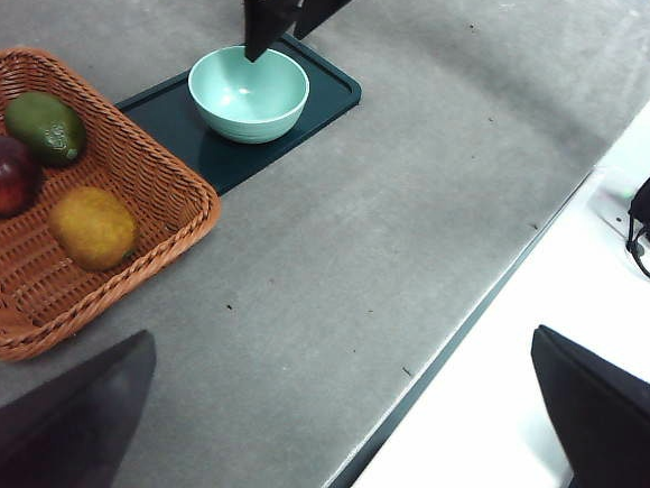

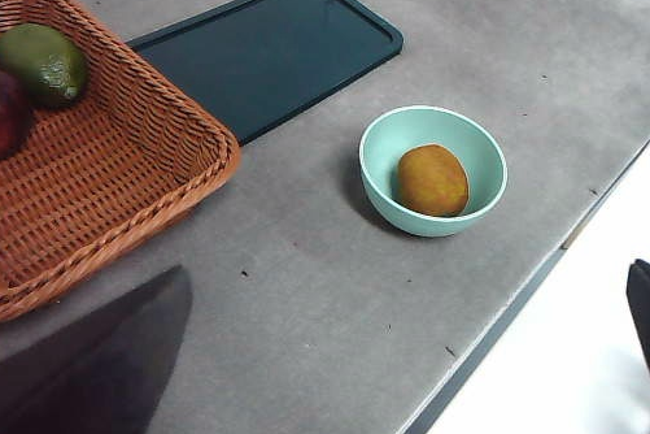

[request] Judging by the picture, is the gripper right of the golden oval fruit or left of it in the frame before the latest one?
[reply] right
